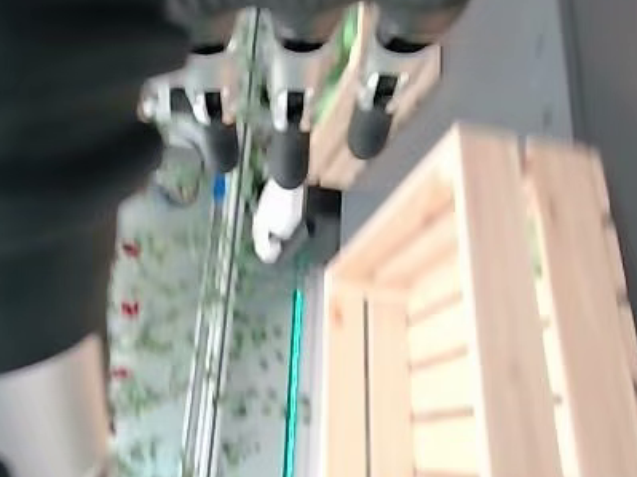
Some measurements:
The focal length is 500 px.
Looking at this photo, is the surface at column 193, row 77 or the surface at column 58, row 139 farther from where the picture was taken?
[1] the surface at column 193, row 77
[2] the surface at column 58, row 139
1
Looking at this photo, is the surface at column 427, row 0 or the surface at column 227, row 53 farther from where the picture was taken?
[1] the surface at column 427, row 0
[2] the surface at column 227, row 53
2
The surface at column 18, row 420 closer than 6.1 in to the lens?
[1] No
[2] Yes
2
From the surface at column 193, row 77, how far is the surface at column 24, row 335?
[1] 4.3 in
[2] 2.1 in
1
